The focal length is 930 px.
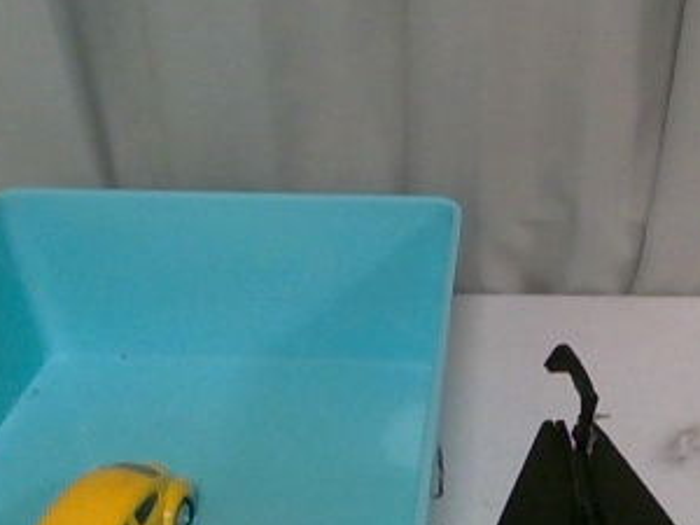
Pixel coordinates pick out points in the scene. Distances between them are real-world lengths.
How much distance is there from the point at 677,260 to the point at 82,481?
1.120 ft

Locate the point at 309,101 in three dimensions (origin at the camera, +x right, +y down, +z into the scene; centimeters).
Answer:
(-2.1, -8.5, 49.6)

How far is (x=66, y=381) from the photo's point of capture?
52.8 cm

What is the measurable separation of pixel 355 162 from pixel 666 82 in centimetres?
17.2

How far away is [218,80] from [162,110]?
3.8 cm

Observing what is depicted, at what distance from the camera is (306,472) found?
45.6cm

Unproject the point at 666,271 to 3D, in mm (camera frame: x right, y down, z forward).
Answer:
(189, 6, 541)

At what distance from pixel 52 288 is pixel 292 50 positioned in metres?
0.18

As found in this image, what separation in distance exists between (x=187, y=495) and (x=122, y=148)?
0.20m

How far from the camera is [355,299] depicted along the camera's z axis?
1.631ft

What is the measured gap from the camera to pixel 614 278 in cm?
54.9

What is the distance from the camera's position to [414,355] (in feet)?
1.69

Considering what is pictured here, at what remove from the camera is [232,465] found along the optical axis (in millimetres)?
463

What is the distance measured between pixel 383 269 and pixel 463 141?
0.08 metres

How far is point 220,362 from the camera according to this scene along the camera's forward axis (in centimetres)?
53.0

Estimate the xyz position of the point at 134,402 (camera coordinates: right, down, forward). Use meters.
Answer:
(-0.112, 0.073, 0.510)

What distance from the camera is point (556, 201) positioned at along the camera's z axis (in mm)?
514

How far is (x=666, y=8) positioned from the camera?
1.461 feet
